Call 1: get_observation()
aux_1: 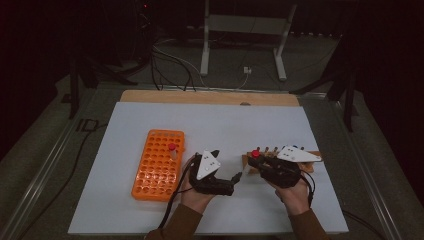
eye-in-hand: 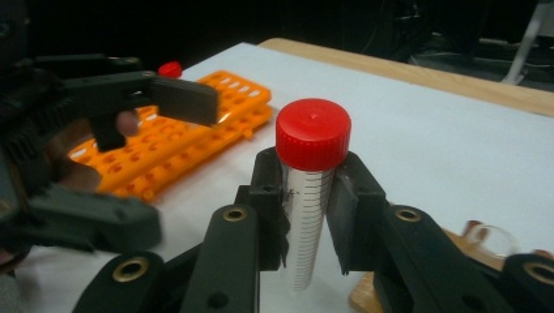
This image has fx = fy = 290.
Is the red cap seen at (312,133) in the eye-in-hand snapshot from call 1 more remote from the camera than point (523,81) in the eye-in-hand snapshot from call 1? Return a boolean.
False
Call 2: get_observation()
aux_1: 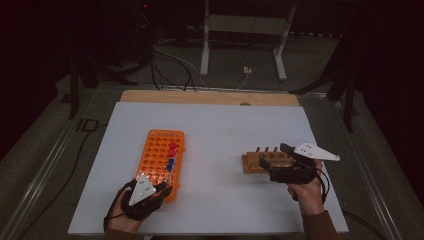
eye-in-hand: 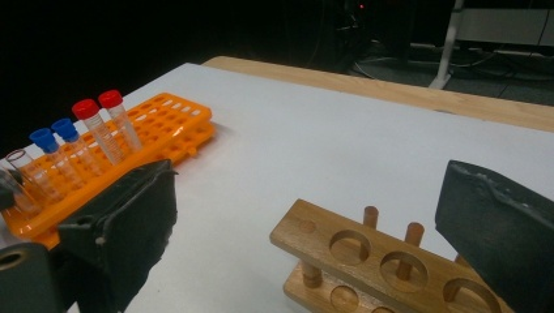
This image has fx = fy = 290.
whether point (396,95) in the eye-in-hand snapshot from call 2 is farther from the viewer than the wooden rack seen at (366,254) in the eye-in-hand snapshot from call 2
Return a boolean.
True
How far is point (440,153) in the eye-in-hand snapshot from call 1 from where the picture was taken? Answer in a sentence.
The camera sees point (440,153) in the eye-in-hand snapshot from call 1 at a depth of 30.1 cm.
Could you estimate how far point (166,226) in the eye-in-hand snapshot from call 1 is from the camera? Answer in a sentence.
The estimated depth of point (166,226) in the eye-in-hand snapshot from call 1 from the camera is 28.1 cm.
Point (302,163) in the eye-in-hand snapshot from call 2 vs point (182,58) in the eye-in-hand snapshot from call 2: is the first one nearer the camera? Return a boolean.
True
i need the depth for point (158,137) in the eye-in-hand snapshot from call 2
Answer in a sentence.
The camera is separated from point (158,137) in the eye-in-hand snapshot from call 2 by 35.0 cm.
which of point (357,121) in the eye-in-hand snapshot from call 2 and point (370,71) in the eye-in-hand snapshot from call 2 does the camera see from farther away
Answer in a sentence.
Between point (357,121) in the eye-in-hand snapshot from call 2 and point (370,71) in the eye-in-hand snapshot from call 2, the object deeper in the scene is point (370,71) in the eye-in-hand snapshot from call 2.
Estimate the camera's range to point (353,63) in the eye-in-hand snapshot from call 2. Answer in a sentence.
Point (353,63) in the eye-in-hand snapshot from call 2 lies at roughly 193.1 cm from the camera.
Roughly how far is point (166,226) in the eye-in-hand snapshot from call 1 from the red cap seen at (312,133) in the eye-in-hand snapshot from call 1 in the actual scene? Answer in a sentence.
distance from point (166,226) in the eye-in-hand snapshot from call 1 to the red cap seen at (312,133) in the eye-in-hand snapshot from call 1 is roughly 25.8 cm
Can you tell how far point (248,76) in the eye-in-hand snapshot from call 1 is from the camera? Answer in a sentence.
The photo places point (248,76) in the eye-in-hand snapshot from call 1 at a depth of 51.5 cm.
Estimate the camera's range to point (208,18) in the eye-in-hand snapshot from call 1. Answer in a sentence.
Point (208,18) in the eye-in-hand snapshot from call 1 appears at a camera distance of 123.9 cm.
